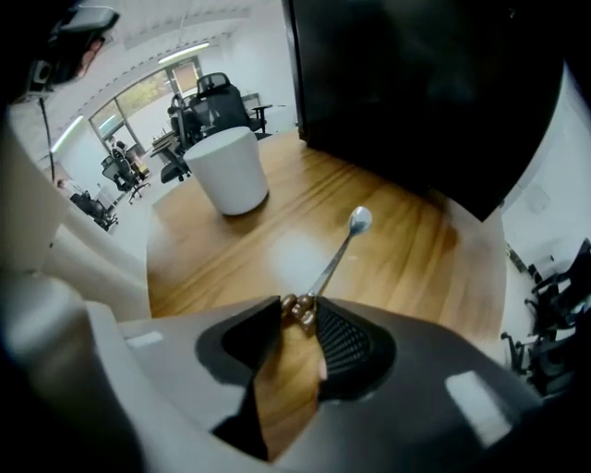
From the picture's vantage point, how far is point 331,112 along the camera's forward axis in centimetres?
18.6

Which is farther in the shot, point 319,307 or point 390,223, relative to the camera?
point 390,223

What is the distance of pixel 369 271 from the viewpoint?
12.0 centimetres

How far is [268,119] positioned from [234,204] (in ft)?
8.691

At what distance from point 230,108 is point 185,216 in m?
1.532

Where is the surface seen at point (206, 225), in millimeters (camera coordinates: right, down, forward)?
(-129, -8, 178)

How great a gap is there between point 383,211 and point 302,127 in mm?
238

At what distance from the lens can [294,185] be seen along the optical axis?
0.204 meters

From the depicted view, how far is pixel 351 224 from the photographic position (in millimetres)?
151

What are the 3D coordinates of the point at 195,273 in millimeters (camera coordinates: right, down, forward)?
(-118, 49, 137)

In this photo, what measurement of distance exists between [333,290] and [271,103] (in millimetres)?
3716

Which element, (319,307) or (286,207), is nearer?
(319,307)

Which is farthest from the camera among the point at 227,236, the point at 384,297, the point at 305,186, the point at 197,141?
the point at 197,141

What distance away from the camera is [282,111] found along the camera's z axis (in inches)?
79.71

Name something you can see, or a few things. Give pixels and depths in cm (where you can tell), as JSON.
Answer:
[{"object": "white container", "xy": [231, 170], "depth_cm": 12.9}, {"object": "black cabinet", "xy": [424, 83]}, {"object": "spoon", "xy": [333, 262], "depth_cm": 12.9}]

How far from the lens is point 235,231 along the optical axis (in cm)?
16.5

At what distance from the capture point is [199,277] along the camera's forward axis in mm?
133

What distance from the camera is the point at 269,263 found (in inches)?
5.35
